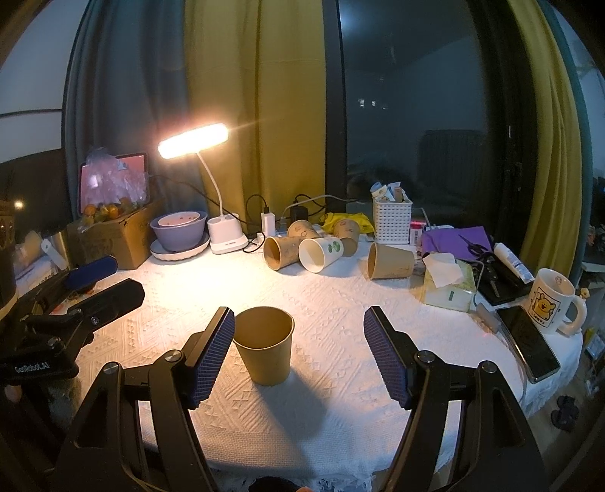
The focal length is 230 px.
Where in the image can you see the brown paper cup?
(264, 343)

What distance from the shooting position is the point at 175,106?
18.84 inches

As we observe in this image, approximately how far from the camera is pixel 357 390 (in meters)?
0.23

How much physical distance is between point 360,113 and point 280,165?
0.30 m

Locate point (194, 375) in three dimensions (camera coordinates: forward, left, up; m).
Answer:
(0.068, 0.037, -0.045)

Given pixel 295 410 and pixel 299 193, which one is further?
pixel 299 193

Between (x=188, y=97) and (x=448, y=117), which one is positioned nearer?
(x=188, y=97)

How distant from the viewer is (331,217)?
2.065 feet

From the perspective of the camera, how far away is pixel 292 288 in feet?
1.45

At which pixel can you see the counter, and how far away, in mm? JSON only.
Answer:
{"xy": [340, 303], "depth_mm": 390}

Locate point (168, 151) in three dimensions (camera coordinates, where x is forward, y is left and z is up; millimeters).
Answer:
(413, 281, 208)

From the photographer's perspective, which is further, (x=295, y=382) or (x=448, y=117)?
(x=448, y=117)

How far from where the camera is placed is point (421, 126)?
0.65 meters

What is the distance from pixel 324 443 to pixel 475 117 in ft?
3.79

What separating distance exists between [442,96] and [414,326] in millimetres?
833

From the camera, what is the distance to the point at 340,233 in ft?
1.81

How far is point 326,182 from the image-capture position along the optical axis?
0.67 meters

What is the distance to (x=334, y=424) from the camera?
0.19m

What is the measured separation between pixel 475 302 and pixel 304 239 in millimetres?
385
